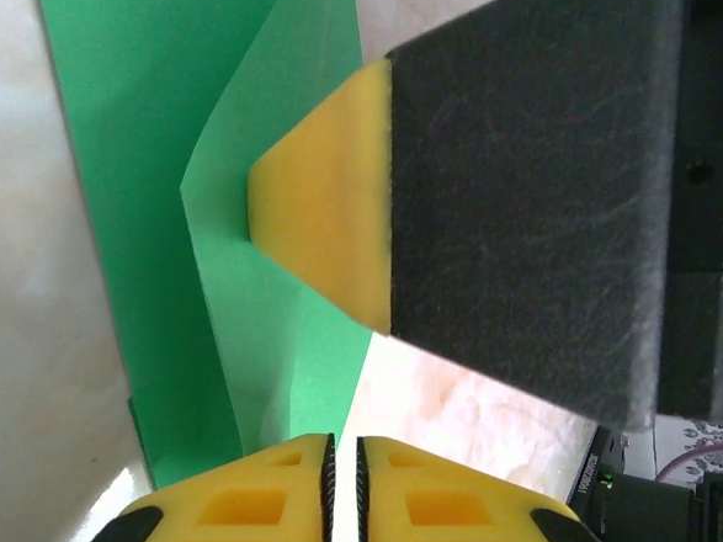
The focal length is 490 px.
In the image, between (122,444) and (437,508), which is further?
(122,444)

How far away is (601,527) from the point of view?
0.345m

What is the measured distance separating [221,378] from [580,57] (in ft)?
0.312

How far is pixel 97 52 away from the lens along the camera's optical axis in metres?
0.091

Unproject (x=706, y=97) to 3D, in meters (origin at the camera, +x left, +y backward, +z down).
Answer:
(-0.046, -0.066, -0.023)

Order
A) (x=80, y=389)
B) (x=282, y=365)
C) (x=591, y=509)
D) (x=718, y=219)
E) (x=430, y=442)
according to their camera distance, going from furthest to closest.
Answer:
(x=591, y=509) → (x=430, y=442) → (x=282, y=365) → (x=80, y=389) → (x=718, y=219)

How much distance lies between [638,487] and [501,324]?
0.379 meters

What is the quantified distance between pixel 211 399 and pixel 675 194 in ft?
0.318

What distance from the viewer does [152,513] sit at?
6.1 cm

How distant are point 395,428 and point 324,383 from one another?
51mm

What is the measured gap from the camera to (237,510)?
0.071m

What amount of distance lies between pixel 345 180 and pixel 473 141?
0.017 metres

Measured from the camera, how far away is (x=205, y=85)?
0.353ft

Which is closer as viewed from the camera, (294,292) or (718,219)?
(718,219)

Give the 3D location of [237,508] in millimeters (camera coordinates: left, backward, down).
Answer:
(19, -71, 36)

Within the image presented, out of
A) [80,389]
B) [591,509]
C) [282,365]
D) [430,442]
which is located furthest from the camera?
[591,509]

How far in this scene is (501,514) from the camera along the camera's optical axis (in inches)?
2.50

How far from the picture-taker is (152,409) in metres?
0.099

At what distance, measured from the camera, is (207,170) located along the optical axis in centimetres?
9.3

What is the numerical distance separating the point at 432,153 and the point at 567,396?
0.034 meters

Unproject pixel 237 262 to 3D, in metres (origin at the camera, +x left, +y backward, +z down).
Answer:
(0.025, -0.097, -0.002)

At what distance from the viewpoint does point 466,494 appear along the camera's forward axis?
7.0 centimetres

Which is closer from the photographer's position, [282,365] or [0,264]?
[0,264]
